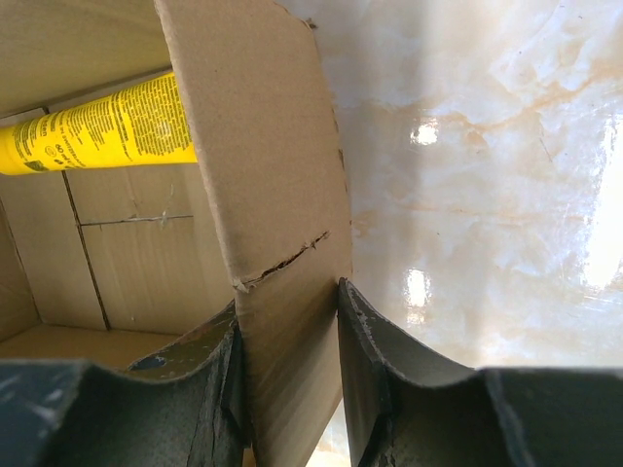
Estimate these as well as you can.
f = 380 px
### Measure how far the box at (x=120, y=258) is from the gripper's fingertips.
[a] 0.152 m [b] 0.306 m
[a] 0.152 m

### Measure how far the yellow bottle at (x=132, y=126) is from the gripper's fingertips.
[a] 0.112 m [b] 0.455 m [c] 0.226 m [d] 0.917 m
[a] 0.112 m

